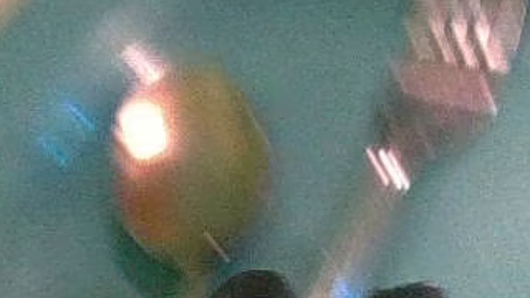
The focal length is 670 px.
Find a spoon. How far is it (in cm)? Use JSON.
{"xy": [192, 166], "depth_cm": 14.8}
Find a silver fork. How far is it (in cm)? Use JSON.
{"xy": [464, 22], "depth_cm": 14.5}
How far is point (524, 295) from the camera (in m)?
0.13
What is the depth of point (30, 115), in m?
0.16
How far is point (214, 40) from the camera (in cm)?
16.7
